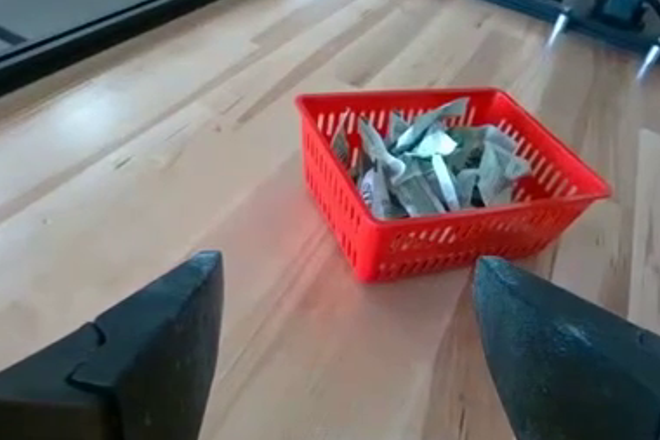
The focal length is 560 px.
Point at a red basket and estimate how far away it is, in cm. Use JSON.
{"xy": [396, 249], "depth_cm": 28.1}
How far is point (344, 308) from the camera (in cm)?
28.4
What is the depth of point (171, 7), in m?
0.502
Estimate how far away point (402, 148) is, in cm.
32.3
